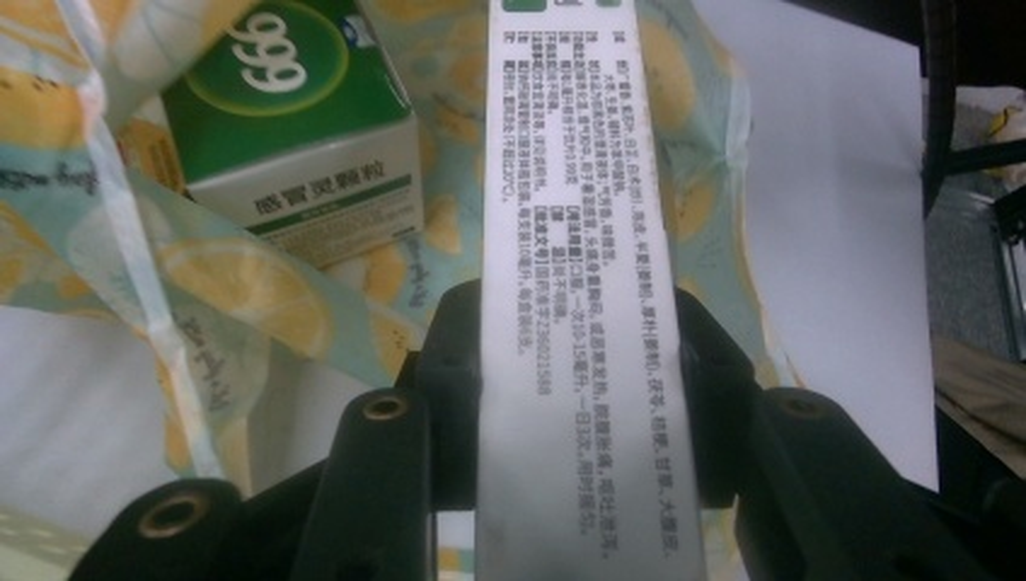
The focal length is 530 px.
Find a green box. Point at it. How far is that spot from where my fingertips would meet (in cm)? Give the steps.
Where the fingertips would meet: pixel (558, 325), depth ≈ 11.4 cm
Green box: pixel (294, 119), depth ≈ 17.1 cm
Forward = object depth - fingertip depth = 17.1 - 11.4 = 5.7 cm
Right of the fingertips ≈ -8.1 cm
Down from the fingertips ≈ -6.3 cm
Distance = sqrt(forward^2 + right^2 + down^2) = sqrt(5.7^2 + (-8.1)^2 + (-6.3)^2) = 11.7 cm
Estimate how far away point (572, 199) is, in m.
0.075
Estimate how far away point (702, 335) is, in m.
0.073
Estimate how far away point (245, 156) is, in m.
0.164
